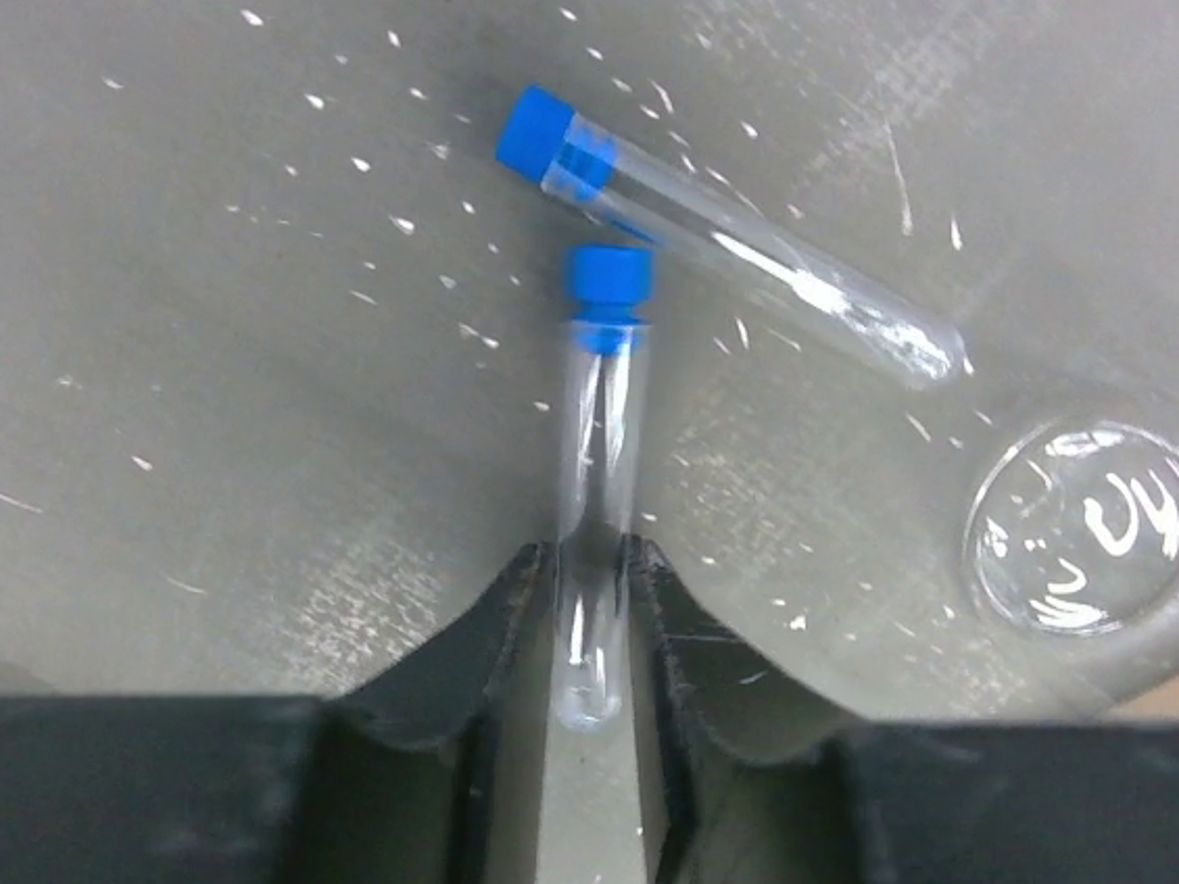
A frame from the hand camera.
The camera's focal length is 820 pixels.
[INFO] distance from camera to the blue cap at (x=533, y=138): 13cm
